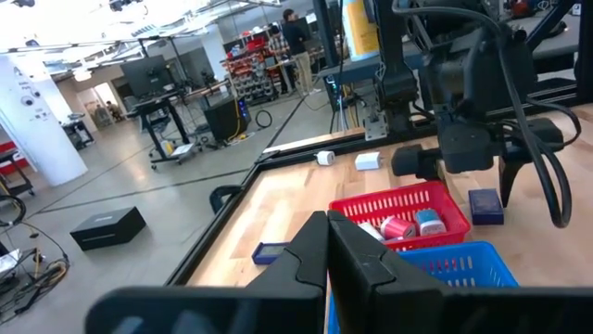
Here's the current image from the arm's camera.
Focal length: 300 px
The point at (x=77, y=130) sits 5.1 meters from the camera.
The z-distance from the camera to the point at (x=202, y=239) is 0.5 meters.
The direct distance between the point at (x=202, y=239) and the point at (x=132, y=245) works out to 2.3 meters.
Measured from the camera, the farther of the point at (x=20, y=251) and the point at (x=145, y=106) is the point at (x=145, y=106).
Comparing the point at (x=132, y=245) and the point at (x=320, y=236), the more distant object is the point at (x=132, y=245).
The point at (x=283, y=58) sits 5.0 meters from the camera.
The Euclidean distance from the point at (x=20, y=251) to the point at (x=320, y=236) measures 3.8 meters.
